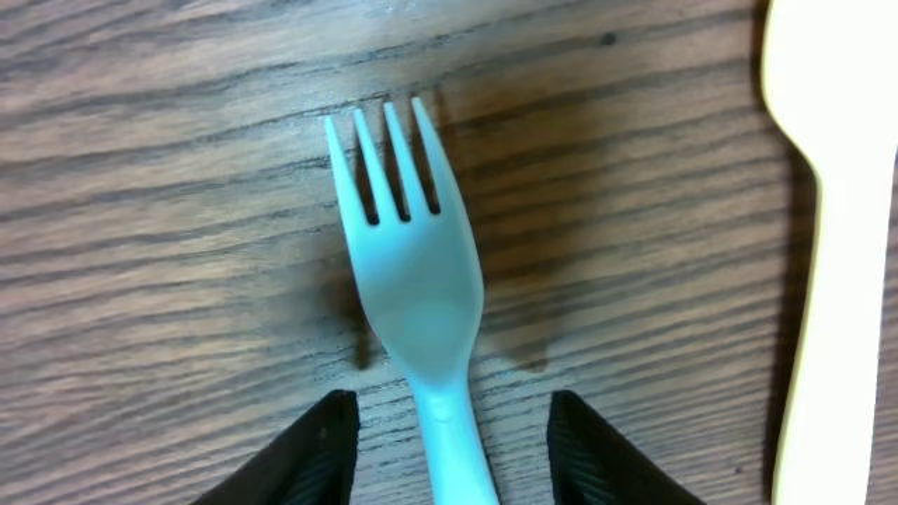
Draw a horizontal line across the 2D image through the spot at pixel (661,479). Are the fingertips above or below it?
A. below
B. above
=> B
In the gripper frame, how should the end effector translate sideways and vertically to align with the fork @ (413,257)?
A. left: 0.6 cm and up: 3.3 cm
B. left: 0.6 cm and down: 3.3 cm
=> A
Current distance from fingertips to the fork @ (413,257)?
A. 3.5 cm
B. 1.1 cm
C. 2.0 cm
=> A
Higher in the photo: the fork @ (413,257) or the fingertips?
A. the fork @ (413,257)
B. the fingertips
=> A
